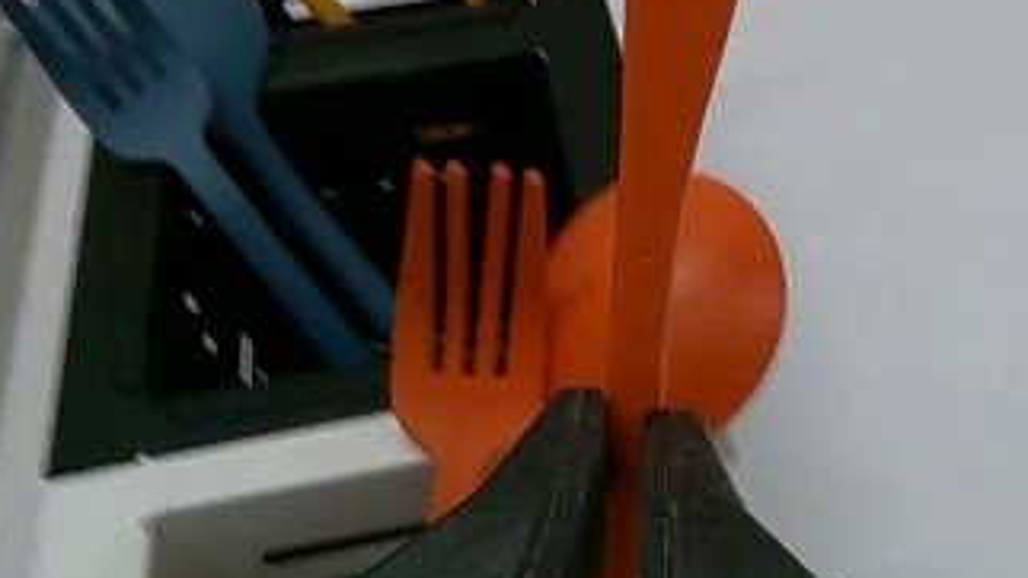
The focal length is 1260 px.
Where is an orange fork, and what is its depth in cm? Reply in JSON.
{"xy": [467, 368], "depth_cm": 18.5}
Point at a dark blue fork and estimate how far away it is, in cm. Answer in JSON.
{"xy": [119, 71], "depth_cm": 23.0}
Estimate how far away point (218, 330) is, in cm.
23.4
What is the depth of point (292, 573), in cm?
20.5
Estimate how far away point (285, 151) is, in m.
0.261
